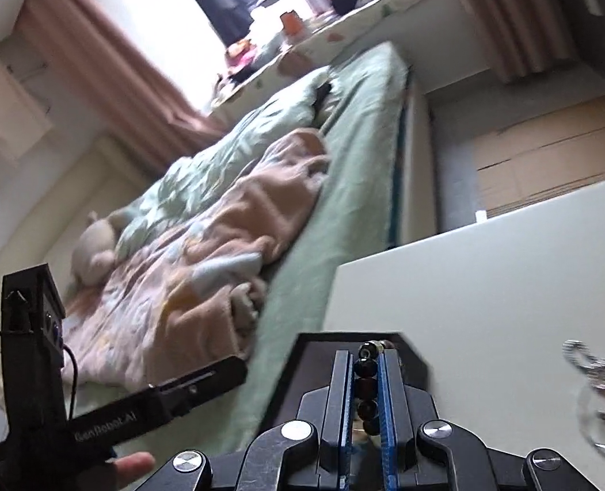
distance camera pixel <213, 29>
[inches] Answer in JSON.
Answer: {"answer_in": 78.6}
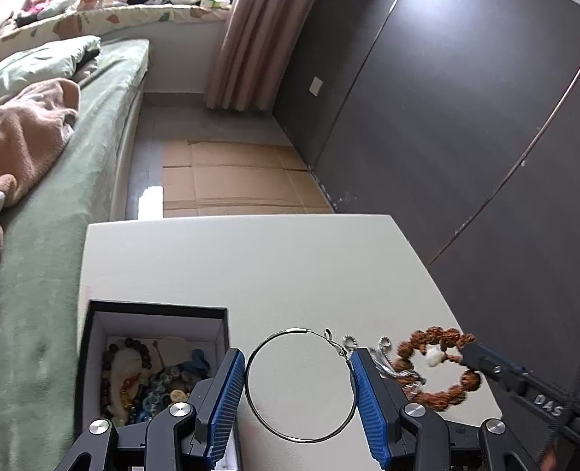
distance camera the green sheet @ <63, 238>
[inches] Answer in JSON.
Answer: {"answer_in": 9.7}
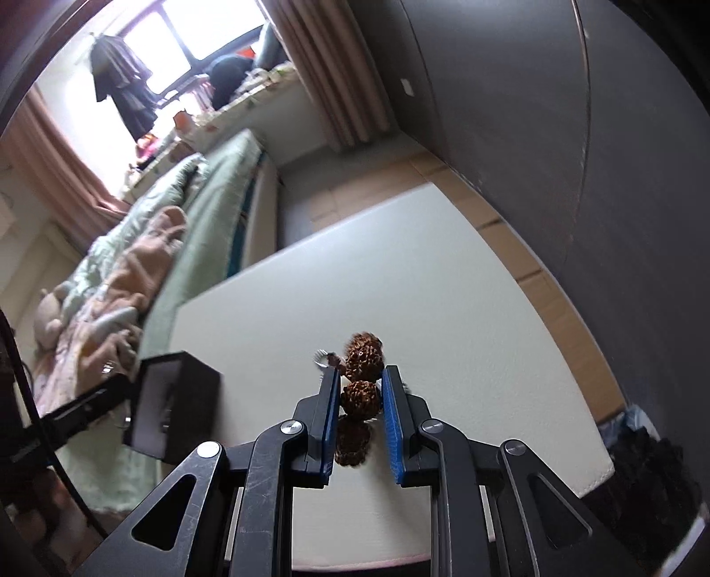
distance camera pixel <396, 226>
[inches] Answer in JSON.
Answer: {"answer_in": 12.6}
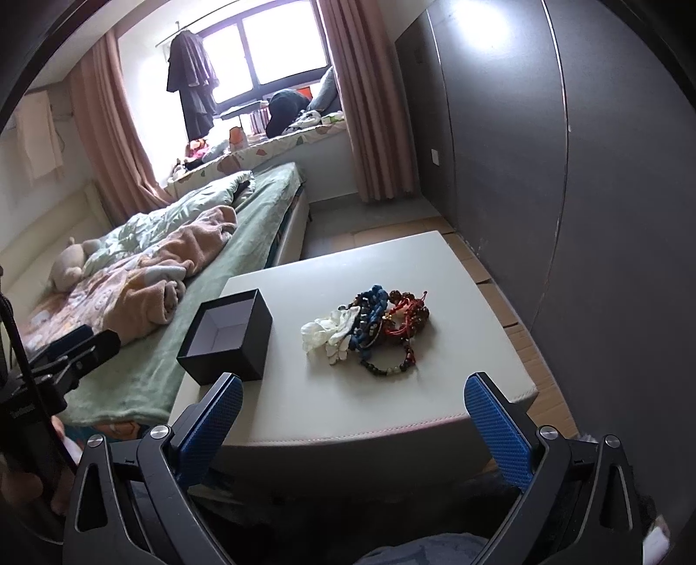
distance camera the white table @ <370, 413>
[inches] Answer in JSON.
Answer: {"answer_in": 9.8}
